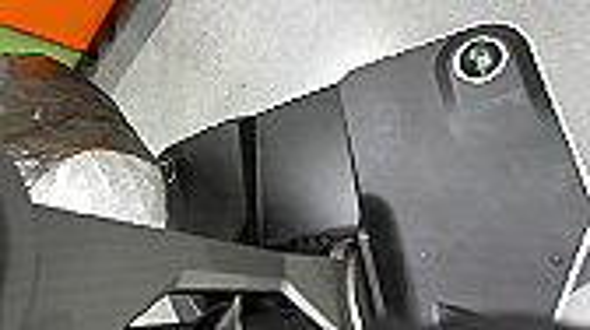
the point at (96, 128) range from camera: 30.5 cm
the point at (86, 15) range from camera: 102.1 cm
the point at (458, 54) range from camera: 37.6 cm
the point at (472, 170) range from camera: 36.1 cm
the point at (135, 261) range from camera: 17.6 cm
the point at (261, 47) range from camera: 85.7 cm
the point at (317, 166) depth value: 50.6 cm
